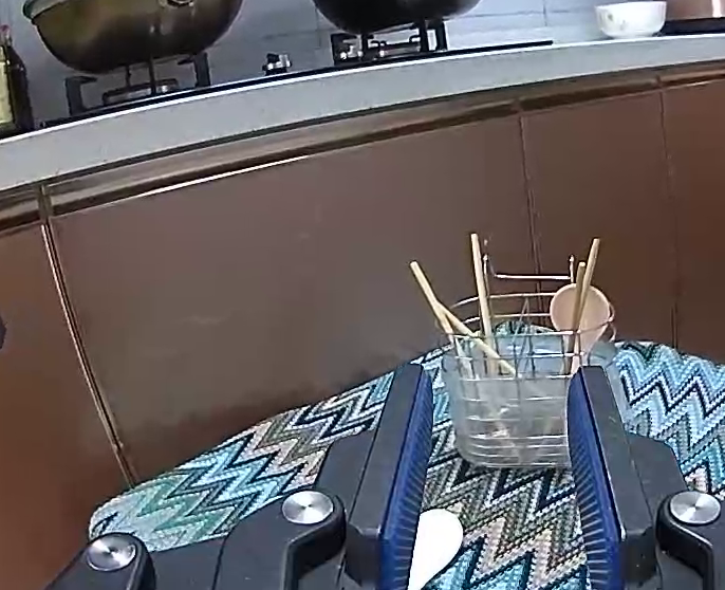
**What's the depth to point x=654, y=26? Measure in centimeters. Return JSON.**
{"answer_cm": 132}

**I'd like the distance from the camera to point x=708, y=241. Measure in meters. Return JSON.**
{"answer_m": 1.02}

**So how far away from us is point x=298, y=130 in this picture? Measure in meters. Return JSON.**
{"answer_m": 0.66}

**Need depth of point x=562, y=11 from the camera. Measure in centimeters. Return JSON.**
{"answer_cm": 144}

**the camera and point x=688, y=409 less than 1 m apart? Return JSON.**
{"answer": true}

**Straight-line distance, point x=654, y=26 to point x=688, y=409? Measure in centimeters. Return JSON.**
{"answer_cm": 112}

